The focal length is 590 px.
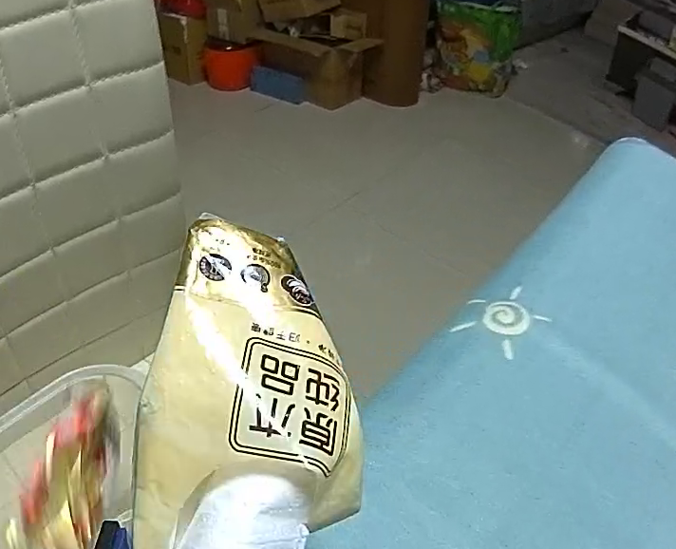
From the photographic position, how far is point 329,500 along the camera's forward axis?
0.102 meters

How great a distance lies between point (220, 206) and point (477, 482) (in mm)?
1480

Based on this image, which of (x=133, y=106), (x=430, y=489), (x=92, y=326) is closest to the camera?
(x=430, y=489)

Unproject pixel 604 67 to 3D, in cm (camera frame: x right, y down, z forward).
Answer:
(169.5, -133.0, 322.1)

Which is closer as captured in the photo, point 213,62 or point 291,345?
point 291,345

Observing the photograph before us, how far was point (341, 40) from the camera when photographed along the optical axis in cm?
203.8

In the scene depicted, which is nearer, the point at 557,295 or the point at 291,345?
the point at 291,345

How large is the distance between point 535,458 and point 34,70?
0.395 metres

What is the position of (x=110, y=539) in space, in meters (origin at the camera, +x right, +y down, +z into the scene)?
(-0.041, 0.048, 0.094)

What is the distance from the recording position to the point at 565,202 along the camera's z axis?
372mm

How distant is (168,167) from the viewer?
49.4cm

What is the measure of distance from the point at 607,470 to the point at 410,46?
213.2cm

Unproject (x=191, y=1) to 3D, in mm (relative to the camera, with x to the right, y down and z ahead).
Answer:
(-493, -1085, 2064)

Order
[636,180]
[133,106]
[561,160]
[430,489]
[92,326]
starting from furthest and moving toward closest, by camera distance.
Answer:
[561,160], [92,326], [133,106], [636,180], [430,489]

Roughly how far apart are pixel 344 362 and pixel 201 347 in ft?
3.770

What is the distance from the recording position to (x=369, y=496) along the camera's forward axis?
18.9cm

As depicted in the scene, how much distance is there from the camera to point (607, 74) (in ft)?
10.221

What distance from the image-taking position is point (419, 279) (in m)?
1.471

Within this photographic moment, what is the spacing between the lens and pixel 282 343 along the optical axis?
0.108 m

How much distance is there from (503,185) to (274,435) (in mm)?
1904

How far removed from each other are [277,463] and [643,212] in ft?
1.178

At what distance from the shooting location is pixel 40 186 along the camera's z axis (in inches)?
16.23

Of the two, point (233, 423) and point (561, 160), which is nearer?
point (233, 423)
